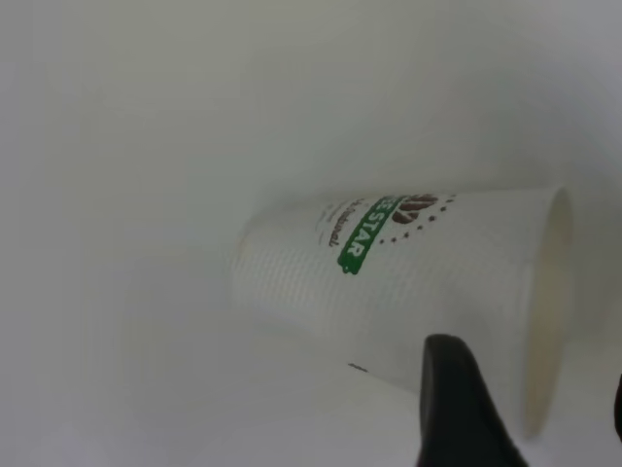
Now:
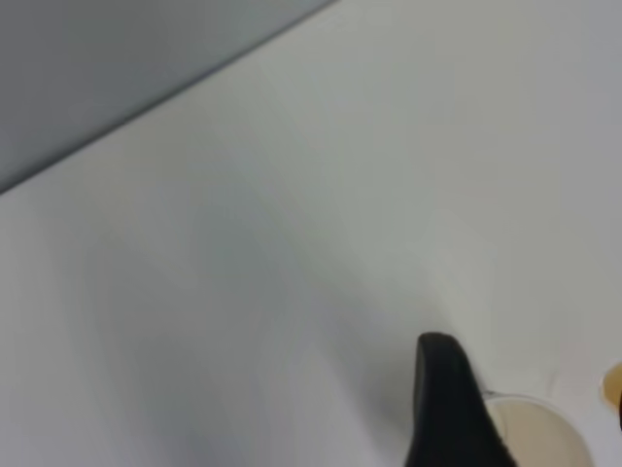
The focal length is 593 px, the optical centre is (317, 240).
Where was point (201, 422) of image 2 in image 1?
[128, 324]
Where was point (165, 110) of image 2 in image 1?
out of view
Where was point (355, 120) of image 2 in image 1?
out of view
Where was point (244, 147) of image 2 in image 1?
out of view
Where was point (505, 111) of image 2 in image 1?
out of view
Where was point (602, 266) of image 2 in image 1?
out of view
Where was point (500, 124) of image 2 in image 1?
out of view
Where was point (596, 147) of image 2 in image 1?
out of view
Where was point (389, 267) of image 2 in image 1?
[348, 131]
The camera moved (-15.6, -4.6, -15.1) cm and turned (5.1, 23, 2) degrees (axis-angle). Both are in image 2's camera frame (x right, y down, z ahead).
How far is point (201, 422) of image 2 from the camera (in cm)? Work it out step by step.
Same point in image 1: (128, 324)
Lens distortion: small
Corrected for the turn = (128, 324) rotated by (-5.1, -23, -2) degrees = (-195, 422)
Disparity in x = -195 − 201 = -396 px
Pixels from centre = -195 − 317 = -512 px
Depth = (focal length × move right − pixels from centre × move ahead) ÷ disparity = (593 × (-15.6) − (-512) × (-15.1)) ÷ (-396) = (-9250.8 − 7731.2) ÷ (-396) = -16982 ÷ (-396) = 42.9 cm
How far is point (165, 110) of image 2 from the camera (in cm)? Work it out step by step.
Same point in image 1: out of view, so can't triangulate
Estimated depth ≈ 43.5 cm
